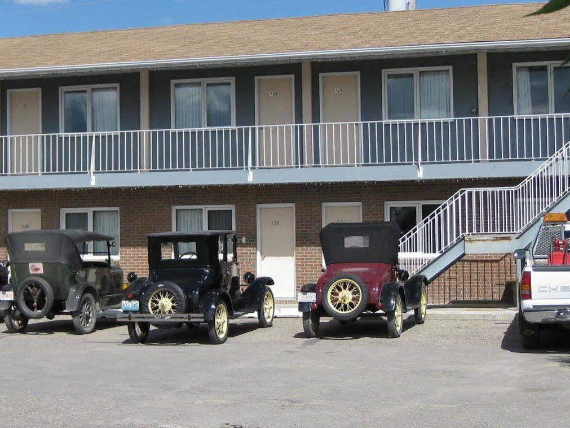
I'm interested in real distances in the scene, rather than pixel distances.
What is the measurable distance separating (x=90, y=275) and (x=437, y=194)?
27.1ft

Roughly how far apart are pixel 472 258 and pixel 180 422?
46.6ft

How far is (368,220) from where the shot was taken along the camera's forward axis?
2384 cm

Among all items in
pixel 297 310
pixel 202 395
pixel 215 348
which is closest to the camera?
pixel 202 395

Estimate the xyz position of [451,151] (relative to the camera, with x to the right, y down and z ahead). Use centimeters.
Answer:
(357, -135, 2274)

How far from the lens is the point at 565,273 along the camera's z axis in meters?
14.4

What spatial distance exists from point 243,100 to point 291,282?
4460 mm

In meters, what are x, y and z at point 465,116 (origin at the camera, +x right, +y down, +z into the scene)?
(4.01, -2.17, 23.53)

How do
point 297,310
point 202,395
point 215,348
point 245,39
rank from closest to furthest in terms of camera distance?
point 202,395
point 215,348
point 297,310
point 245,39

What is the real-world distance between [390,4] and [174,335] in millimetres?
20212

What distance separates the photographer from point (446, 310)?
21.5 meters

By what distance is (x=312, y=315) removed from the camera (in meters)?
17.2

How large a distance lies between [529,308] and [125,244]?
42.0 feet

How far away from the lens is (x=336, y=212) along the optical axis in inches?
950

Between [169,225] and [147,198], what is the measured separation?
2.83ft

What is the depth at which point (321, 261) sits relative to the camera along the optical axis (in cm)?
2405

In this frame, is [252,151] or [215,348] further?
[252,151]

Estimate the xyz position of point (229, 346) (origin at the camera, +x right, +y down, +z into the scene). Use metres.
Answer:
(-0.87, 2.06, 16.45)

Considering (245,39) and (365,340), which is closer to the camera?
(365,340)

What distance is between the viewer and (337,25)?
87.3 feet

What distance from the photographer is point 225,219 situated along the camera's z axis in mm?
24635

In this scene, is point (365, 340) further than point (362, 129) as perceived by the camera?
No

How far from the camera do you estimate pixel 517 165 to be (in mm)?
22011
